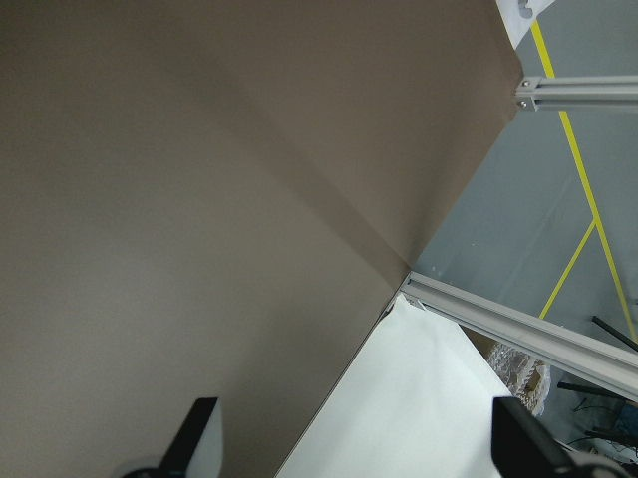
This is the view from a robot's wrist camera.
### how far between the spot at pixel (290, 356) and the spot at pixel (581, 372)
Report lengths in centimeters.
Roughly 31cm in a straight line.

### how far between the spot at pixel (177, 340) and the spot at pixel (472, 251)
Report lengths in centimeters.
Roughly 191cm in a straight line.

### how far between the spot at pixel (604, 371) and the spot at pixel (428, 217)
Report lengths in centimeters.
Roughly 27cm in a straight line.

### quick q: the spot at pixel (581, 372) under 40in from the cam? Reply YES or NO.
YES

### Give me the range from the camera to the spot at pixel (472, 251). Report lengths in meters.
Estimated at 2.14m.

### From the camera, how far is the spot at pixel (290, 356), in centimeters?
I'd estimate 52cm.

